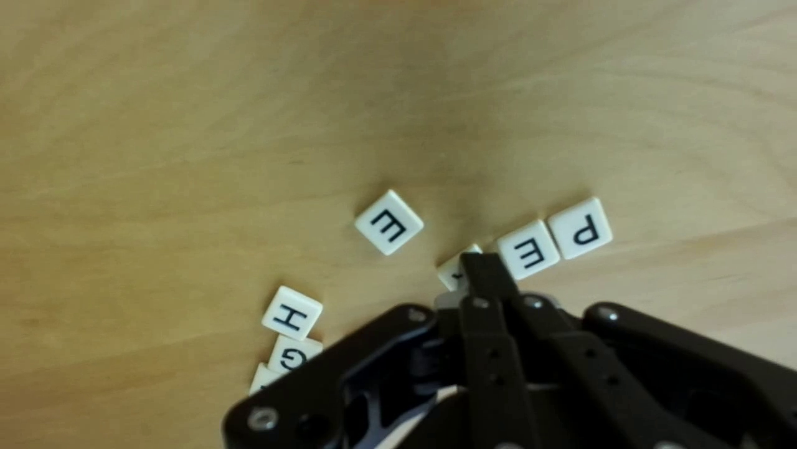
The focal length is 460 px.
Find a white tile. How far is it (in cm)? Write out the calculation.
Position in the image: (388, 223)
Edges: (370, 241), (408, 205)
Size in pixels = √((408 - 370)² + (241 - 205)²) = 52 px
Real size ≈ 1.9 cm
Distance from the camera = focal length × real size / size in pixels = 460 × 1.9 / 52 = 16.8 cm
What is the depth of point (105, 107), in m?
0.15
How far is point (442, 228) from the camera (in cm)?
17.0
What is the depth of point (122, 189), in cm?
16.2
